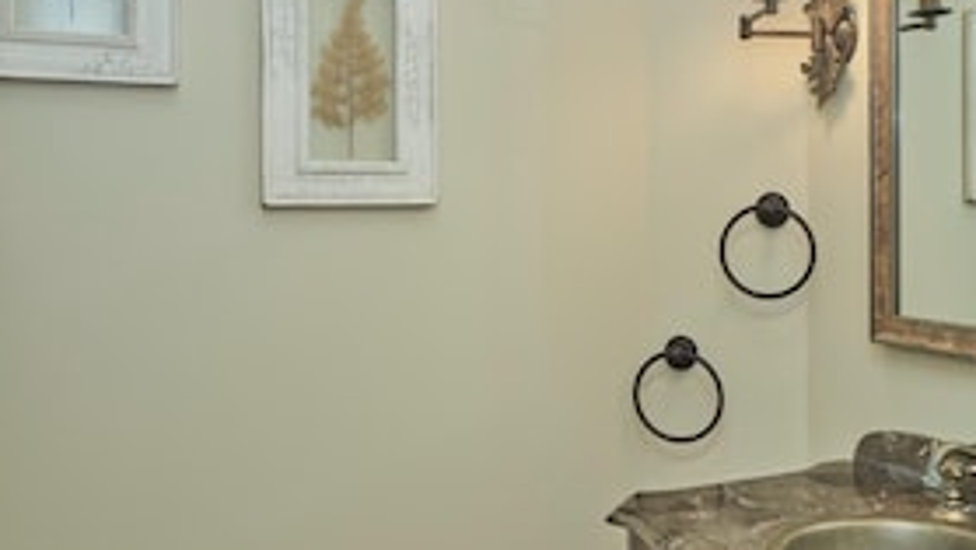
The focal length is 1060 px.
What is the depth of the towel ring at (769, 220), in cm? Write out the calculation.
Endpoints: (767, 191), (767, 302)
Actual size ≈ 22.0 cm
Size in pixels = 302 − 191 = 111 px
Depth = focal length × actual size ÷ size in pixels = 1060 × 22.0 ÷ 111 = 210.1 cm
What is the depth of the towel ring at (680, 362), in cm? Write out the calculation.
Endpoints: (679, 334), (678, 445)
Actual size ≈ 21.8 cm
Size in pixels = √((679 − 678)² + (445 − 334)²) = 111 px
Depth = focal length × actual size ÷ size in pixels = 1060 × 21.8 ÷ 111 = 208.2 cm
